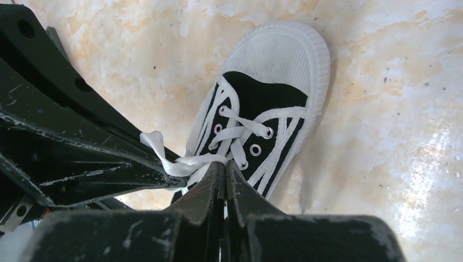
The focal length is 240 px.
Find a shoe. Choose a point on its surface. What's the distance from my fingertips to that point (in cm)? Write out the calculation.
Where the fingertips would meet: pixel (225, 165), depth ≈ 14.9 cm
Shoe: pixel (262, 103), depth ≈ 17.5 cm
Ahead = object depth − fingertip depth = 17.5 − 14.9 = 2.6 cm
Right of the fingertips ≈ 2.7 cm
Down from the fingertips ≈ -4.2 cm
Distance = √(ahead² + right² + down²) = √(2.6² + 2.7² + (-4.2)²) = 5.6 cm
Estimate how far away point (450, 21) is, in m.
0.154
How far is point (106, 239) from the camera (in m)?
0.031
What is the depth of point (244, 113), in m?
0.182
